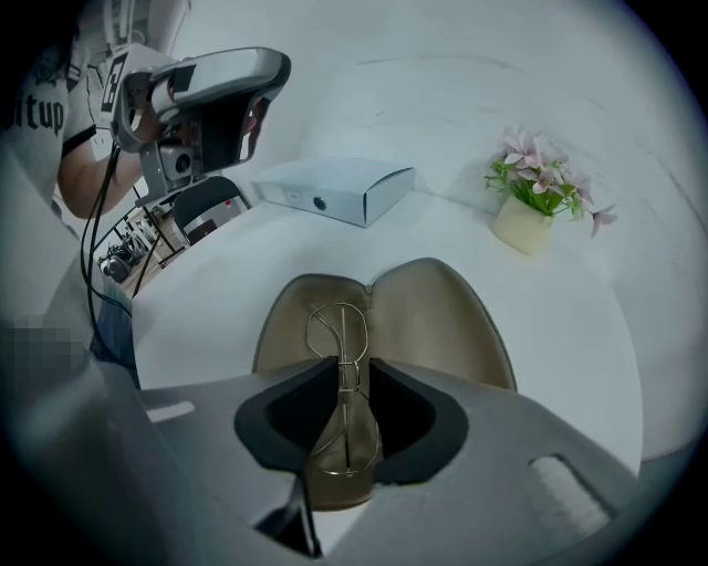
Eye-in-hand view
Locate a black chair with one point. -> (216, 200)
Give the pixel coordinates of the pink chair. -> I can't spot any pink chair.
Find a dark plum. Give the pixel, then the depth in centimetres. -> I don't see the dark plum anywhere in the frame.
